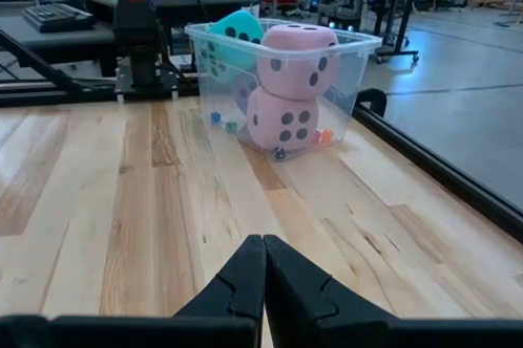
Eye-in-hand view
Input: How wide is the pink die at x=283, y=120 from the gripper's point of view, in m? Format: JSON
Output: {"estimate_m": 0.069}
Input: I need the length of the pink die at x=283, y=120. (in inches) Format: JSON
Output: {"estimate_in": 3.9}
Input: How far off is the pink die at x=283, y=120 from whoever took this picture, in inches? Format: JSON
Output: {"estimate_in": 18.1}
